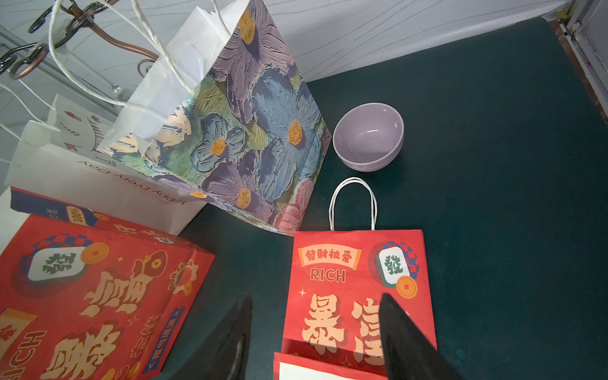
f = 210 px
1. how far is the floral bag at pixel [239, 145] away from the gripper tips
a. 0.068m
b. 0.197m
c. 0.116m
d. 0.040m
b
